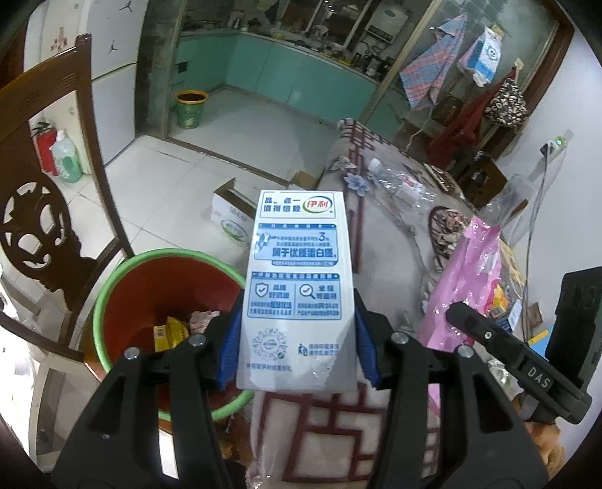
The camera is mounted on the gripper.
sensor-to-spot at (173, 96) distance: 4.6 feet
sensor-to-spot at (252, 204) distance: 3.6 feet
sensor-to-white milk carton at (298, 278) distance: 0.4 feet
